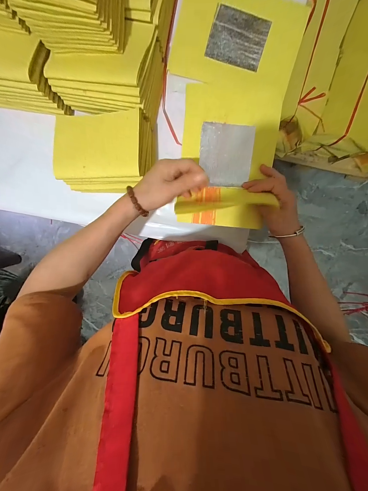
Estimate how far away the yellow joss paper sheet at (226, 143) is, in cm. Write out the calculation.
Edge pixels: (227, 84), (227, 227)
Actual size ≈ 23.4 cm
Apparent size = 227 - 84 = 143 px
Focal length ≈ 200 px
Depth = focal length * actual size / apparent size = 200 * 23.4 / 143 = 32.7 cm
